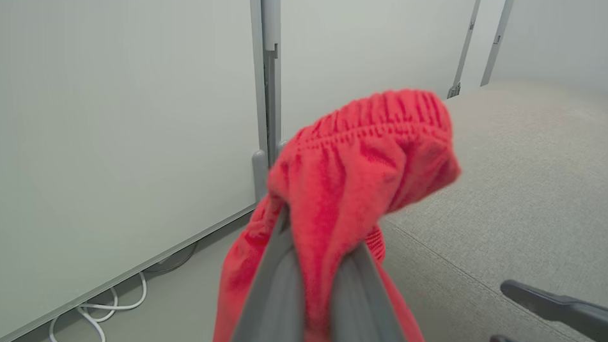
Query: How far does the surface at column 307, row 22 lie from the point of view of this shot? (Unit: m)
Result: 0.737 m.
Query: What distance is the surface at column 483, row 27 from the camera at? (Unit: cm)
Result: 126.6 cm.
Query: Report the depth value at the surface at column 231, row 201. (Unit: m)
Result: 0.825 m.
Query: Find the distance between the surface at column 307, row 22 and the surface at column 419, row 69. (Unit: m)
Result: 0.612 m.
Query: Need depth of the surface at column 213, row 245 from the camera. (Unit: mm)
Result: 861 mm.
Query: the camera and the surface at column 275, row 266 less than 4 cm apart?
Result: No.
